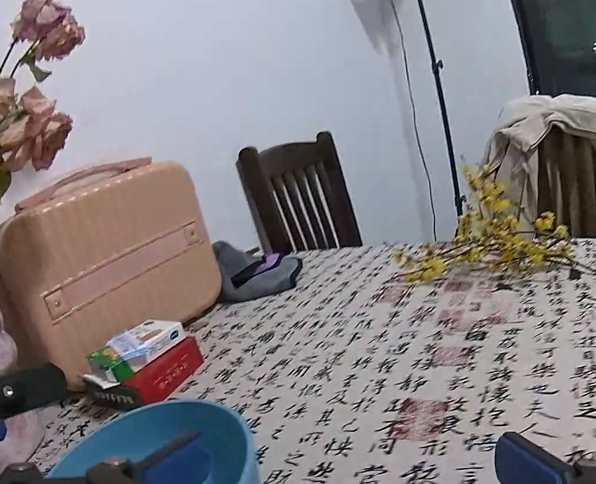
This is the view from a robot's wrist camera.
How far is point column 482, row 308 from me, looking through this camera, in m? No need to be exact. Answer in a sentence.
From where the picture was taken, point column 482, row 308 is about 0.47m away.
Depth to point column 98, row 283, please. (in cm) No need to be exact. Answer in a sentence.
Relative to the camera, point column 98, row 283 sits at a depth of 52cm.
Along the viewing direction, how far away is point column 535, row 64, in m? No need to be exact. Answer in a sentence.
From the lens, point column 535, row 64 is about 1.70m away.
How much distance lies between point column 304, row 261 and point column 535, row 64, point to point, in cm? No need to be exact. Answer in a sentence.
The actual distance between point column 304, row 261 and point column 535, row 64 is close to 162cm.
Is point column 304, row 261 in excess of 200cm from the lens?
No.
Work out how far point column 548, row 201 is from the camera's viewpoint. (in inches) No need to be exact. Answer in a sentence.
The z-distance from the camera to point column 548, row 201 is 46in.
